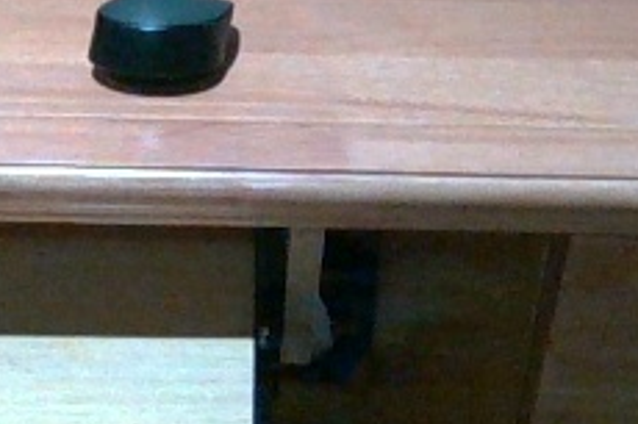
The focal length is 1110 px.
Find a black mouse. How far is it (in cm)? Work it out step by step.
Pixel: (162, 42)
Edge pixels: (92, 37), (237, 37)
Size in pixels = 237 - 92 = 145 px
True size: about 6.4 cm
Depth = focal length * true size / size in pixels = 1110 * 6.4 / 145 = 49.0 cm
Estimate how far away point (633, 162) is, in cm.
42.7
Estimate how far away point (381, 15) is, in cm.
56.1
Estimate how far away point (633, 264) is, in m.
0.441
